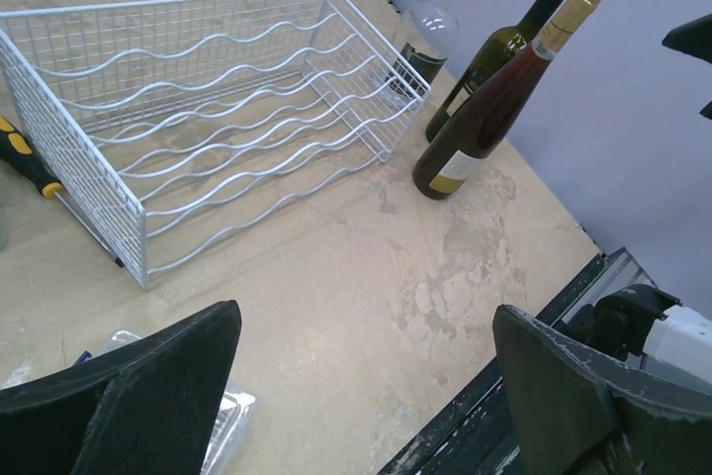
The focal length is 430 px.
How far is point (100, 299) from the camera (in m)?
0.393
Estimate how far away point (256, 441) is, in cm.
39.1
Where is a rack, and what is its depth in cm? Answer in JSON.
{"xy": [199, 104], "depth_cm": 55.0}
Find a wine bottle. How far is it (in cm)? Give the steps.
Pixel: (473, 133)
Opposite edges: (490, 79), (523, 106)
Span in pixels = sqrt((523 - 490)**2 + (106 - 79)**2) = 43 px
Real span ~ 5.3 cm
Distance from the camera = focal length * real span / span in pixels = 430 * 5.3 / 43 = 53.0 cm
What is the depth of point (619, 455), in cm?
6.9
